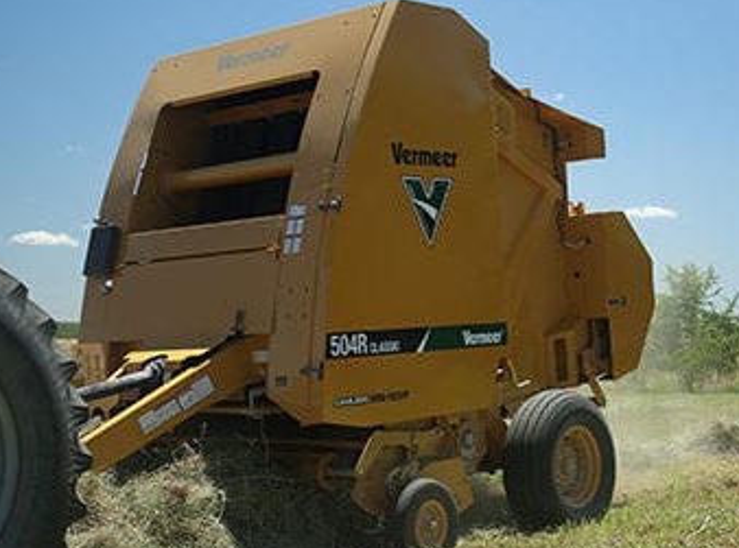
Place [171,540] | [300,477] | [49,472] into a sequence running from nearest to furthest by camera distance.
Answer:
[49,472]
[171,540]
[300,477]

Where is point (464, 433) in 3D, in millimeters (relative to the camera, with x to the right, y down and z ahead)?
(617, 1032, 7249)

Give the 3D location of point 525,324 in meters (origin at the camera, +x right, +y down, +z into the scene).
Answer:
(1.12, 0.36, 8.02)

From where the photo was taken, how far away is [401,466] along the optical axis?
22.1 feet

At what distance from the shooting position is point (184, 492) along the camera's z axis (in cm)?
589

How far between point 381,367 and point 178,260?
150 cm

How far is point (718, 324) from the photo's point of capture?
31.1 m

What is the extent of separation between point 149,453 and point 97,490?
769 mm

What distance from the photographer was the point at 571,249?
850 cm

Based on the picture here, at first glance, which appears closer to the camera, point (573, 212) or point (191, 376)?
point (191, 376)

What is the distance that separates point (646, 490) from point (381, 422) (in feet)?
10.1

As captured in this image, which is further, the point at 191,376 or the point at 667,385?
the point at 667,385

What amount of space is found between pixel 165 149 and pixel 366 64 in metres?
1.68

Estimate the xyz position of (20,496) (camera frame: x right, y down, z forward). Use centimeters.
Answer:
(-123, 79, 401)

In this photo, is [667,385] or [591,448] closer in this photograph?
[591,448]

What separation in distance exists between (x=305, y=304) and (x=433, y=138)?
1.44m

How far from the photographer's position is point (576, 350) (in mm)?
8432

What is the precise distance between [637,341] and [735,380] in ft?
77.1

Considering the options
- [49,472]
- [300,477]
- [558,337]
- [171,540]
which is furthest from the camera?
[558,337]

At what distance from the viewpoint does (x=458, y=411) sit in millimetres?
7042

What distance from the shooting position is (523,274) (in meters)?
7.90

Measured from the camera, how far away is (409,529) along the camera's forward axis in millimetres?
6349

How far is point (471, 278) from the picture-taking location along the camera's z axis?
23.4 ft
